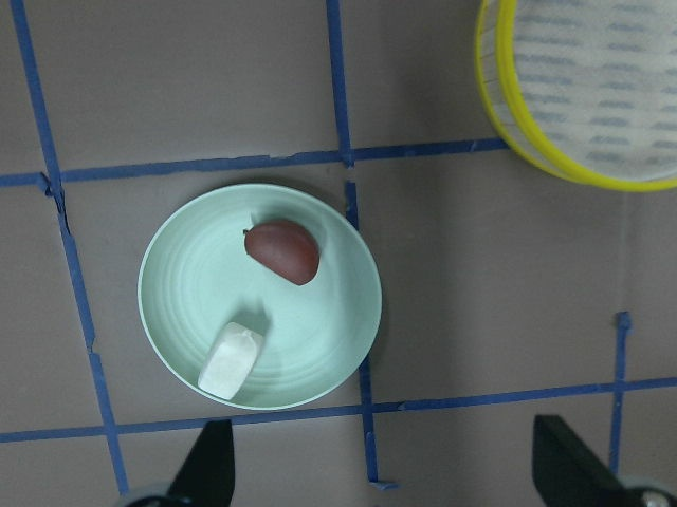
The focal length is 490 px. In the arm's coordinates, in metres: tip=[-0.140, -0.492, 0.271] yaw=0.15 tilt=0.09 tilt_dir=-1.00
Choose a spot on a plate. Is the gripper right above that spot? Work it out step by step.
Plate: at (201, 282)
Going straight down, the gripper lands at: (347, 264)
Gap right in the image ≈ -0.127 m
Gap up in the image ≈ -0.015 m
Image right, in the arm's axes = (cos(yaw), sin(yaw)) = (cos(0.15), sin(0.15)) = (0.989, 0.149)
Image up, in the arm's axes = (-sin(yaw), cos(yaw)) = (-0.149, 0.989)
Move = gap right × image right + gap up × image up = -0.127 × (0.989, 0.149) + (-0.015) × (-0.149, 0.989) = (-0.123, -0.034) m
Goal = tip + move = (-0.140, -0.492) + (-0.123, -0.034) = (-0.263, -0.526) m
Length of the move = √((-0.123)² + (-0.034)²) = 0.128 m
Lined up (within 0.02 m)? 0.128 ≥ 0.02, so no
